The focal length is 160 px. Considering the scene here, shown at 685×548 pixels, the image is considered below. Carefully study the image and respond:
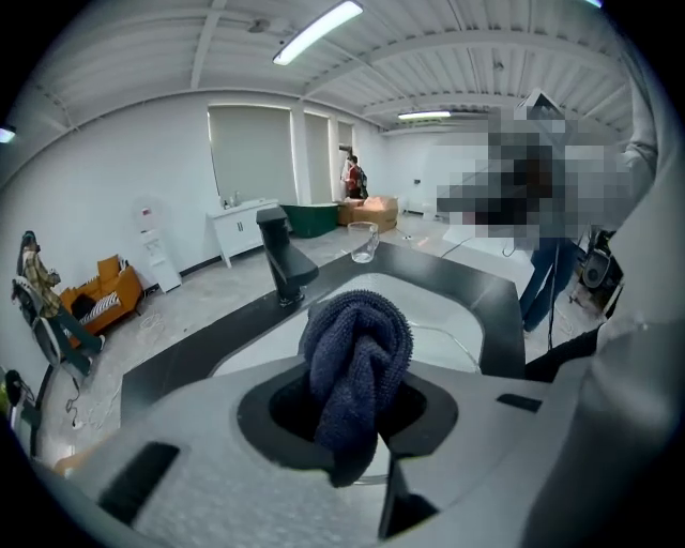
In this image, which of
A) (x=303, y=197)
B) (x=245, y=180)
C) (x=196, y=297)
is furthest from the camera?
(x=303, y=197)

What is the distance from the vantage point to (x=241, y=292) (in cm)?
157.9

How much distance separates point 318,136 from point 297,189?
131.2 cm

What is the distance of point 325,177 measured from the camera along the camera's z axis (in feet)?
11.088

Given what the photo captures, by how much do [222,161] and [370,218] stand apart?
2.679 m

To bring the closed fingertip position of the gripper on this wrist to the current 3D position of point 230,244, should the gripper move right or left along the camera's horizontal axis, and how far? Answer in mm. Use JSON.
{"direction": "left", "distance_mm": 1546}

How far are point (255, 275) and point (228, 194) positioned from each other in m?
1.497

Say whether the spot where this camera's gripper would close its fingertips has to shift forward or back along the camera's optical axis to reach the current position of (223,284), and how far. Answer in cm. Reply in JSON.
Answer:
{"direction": "forward", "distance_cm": 161.3}

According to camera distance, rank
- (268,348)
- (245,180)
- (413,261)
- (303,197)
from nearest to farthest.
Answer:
1. (268,348)
2. (413,261)
3. (245,180)
4. (303,197)

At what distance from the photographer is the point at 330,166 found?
3.340 metres

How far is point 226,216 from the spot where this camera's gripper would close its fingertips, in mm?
2411

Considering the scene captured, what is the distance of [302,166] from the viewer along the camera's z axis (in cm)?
284.5

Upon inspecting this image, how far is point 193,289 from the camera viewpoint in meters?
1.626

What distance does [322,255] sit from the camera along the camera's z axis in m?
2.330

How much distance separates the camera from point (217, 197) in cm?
198.1

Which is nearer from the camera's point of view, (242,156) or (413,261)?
(413,261)

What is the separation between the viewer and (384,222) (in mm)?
2982

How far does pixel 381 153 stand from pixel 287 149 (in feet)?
10.184

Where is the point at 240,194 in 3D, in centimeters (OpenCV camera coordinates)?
(-166.2, -130.4, 225.2)

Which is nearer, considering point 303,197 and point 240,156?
point 240,156

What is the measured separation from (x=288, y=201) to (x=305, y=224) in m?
0.760

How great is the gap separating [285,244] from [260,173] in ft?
9.895

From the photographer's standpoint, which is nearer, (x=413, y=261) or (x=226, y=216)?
(x=413, y=261)

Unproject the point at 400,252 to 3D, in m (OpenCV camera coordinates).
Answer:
(0.190, -0.068, 0.495)

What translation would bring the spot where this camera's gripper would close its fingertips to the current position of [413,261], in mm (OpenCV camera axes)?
(200, -87, 330)

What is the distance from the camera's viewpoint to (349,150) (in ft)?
11.476

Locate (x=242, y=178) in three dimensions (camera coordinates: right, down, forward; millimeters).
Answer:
(-1616, -1558, 2175)
